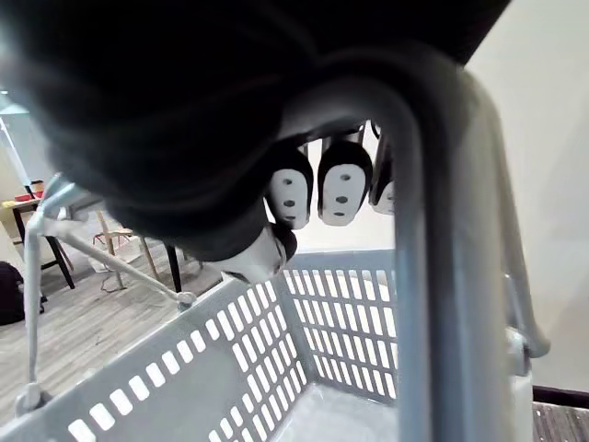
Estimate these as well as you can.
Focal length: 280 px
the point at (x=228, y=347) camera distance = 0.291m
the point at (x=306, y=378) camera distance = 0.371m
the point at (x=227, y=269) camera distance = 0.097m
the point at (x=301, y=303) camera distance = 0.326m
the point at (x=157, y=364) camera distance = 0.238m
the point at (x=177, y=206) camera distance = 0.064m
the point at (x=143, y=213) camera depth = 0.065m
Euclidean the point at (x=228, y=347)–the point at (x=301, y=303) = 0.093m
